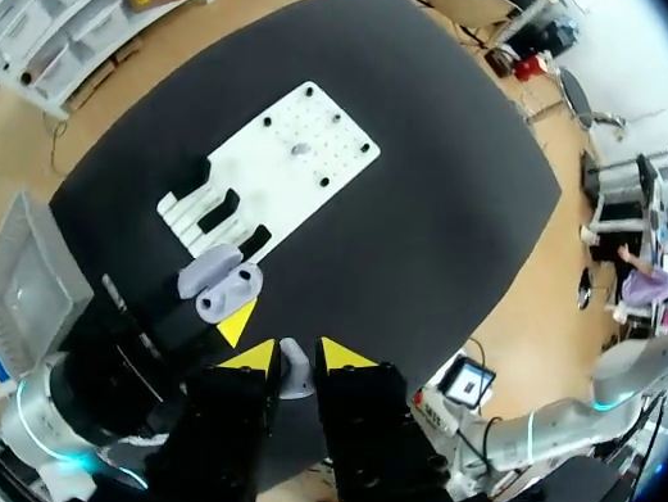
Is the separation between the spot at (225, 343) and the camera under 700 millimeters? Answer in JSON.
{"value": true}
Length of the straight line joining the spot at (454, 173) and the spot at (225, 343), in millimeters? A rough figure will do. Answer in JSON.
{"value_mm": 439}
What's the straight distance from the spot at (291, 448) over to the spot at (176, 249), in millimeters? A rough figure will do. Answer in JSON.
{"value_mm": 367}
